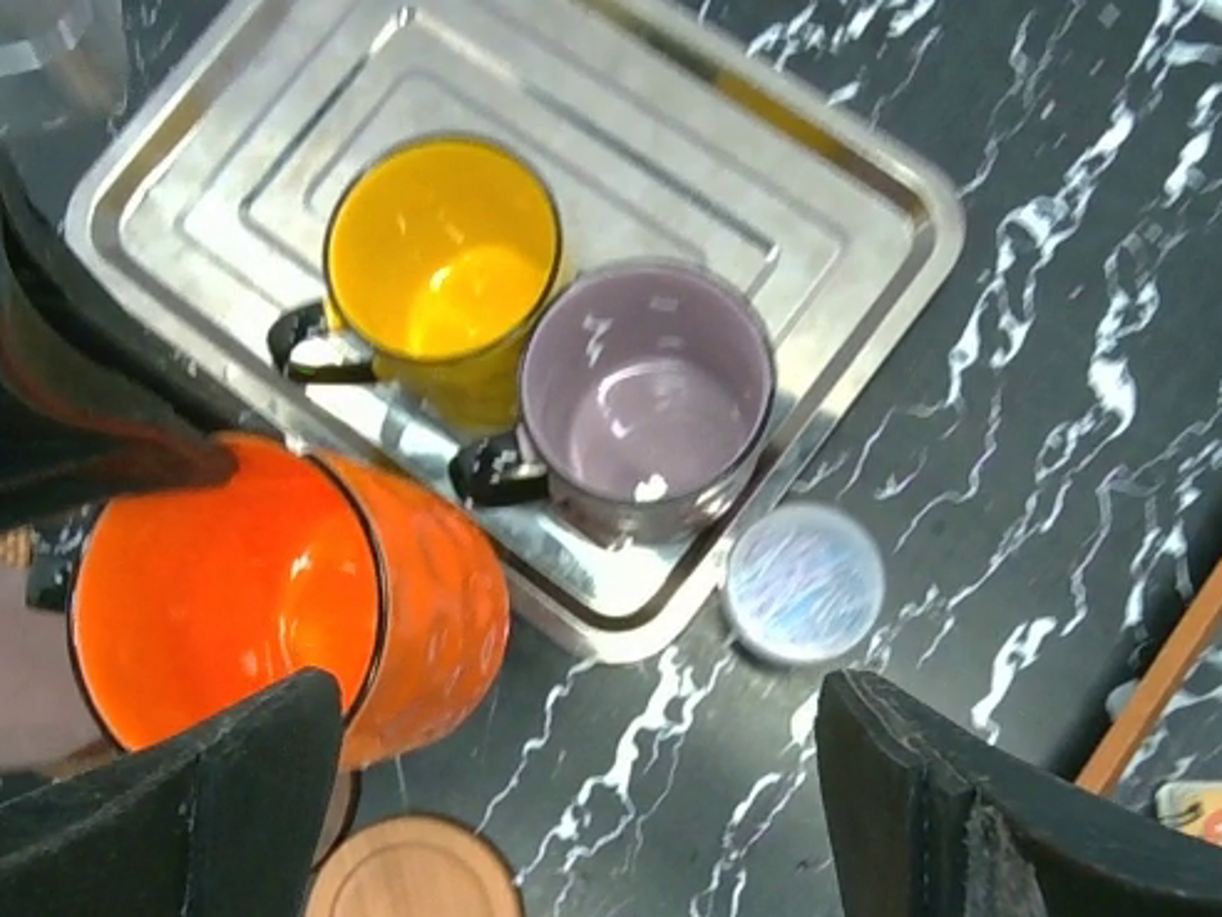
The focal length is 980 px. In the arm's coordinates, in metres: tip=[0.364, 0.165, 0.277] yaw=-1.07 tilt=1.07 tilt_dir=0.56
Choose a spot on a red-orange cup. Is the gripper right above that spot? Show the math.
Red-orange cup: at (321, 560)
Going straight down, the gripper lands at: (666, 733)
Gap right in the image ≈ -0.093 m
Gap up in the image ≈ 0.047 m
Image right, in the arm's axes = (cos(yaw), sin(yaw)) = (cos(-1.07), sin(-1.07)) = (0.480, -0.877)
Image up, in the arm's axes = (-sin(yaw), cos(yaw)) = (0.877, 0.480)
Move = gap right * image right + gap up * image up = -0.093 * (0.480, -0.877) + 0.047 * (0.877, 0.480) = (-0.003, 0.104) m
Goal = tip + move = (0.364, 0.165) + (-0.003, 0.104) = (0.361, 0.269) m
Distance to move = sqrt((-0.003)^2 + 0.104^2) = 0.104 m
Lined up (within 0.02 m)? 0.104 >= 0.02, so no
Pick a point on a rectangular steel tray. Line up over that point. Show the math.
Rectangular steel tray: at (674, 150)
Going straight down, the gripper lands at: (666, 733)
Gap right in the image ≈ 0.008 m
Gap up in the image ≈ 0.260 m
Image right, in the arm's axes = (cos(yaw), sin(yaw)) = (cos(-1.07), sin(-1.07)) = (0.480, -0.877)
Image up, in the arm's axes = (-sin(yaw), cos(yaw)) = (0.877, 0.480)
Move = gap right * image right + gap up * image up = 0.008 * (0.480, -0.877) + 0.260 * (0.877, 0.480) = (0.232, 0.118) m
Goal = tip + move = (0.364, 0.165) + (0.232, 0.118) = (0.596, 0.283) m
Distance to move = sqrt(0.232^2 + 0.118^2) = 0.260 m
Lined up before moving (within 0.02 m)? 0.260 >= 0.02, so no
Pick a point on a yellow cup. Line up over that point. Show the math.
Yellow cup: at (443, 237)
Going straight down, the gripper lands at: (666, 733)
Gap right in the image ≈ -0.089 m
Gap up in the image ≈ 0.205 m
Image right, in the arm's axes = (cos(yaw), sin(yaw)) = (cos(-1.07), sin(-1.07)) = (0.480, -0.877)
Image up, in the arm's axes = (-sin(yaw), cos(yaw)) = (0.877, 0.480)
Move = gap right * image right + gap up * image up = -0.089 * (0.480, -0.877) + 0.205 * (0.877, 0.480) = (0.137, 0.176) m
Goal = tip + move = (0.364, 0.165) + (0.137, 0.176) = (0.501, 0.341) m
Distance to move = sqrt(0.137^2 + 0.176^2) = 0.223 m
Lined up before moving (within 0.02 m)? 0.223 >= 0.02, so no
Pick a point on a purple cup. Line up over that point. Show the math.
Purple cup: at (647, 374)
Going straight down, the gripper lands at: (666, 733)
Gap right in the image ≈ -0.005 m
Gap up in the image ≈ 0.149 m
Image right, in the arm's axes = (cos(yaw), sin(yaw)) = (cos(-1.07), sin(-1.07)) = (0.480, -0.877)
Image up, in the arm's axes = (-sin(yaw), cos(yaw)) = (0.877, 0.480)
Move = gap right * image right + gap up * image up = -0.005 * (0.480, -0.877) + 0.149 * (0.877, 0.480) = (0.128, 0.076) m
Goal = tip + move = (0.364, 0.165) + (0.128, 0.076) = (0.492, 0.241) m
Distance to move = sqrt(0.128^2 + 0.076^2) = 0.149 m
Lined up before moving (within 0.02 m)? 0.149 >= 0.02, so no
